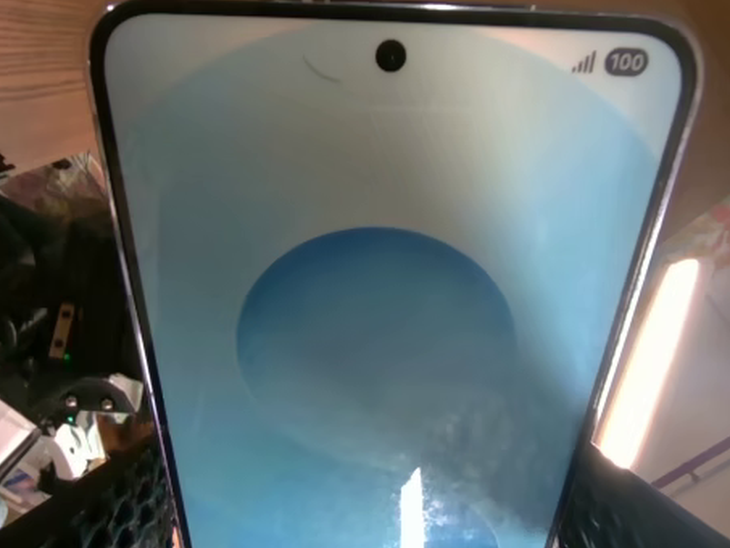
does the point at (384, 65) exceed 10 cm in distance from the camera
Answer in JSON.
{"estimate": false}
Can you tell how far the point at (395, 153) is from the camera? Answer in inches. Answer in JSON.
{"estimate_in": 2.6}
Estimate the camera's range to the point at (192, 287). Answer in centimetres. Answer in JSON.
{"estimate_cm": 7.4}
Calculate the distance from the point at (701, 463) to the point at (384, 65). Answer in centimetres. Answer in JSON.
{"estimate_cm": 261.5}
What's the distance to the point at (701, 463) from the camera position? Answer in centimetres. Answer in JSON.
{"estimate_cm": 212.2}
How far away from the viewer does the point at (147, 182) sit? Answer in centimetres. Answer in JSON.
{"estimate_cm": 6.8}
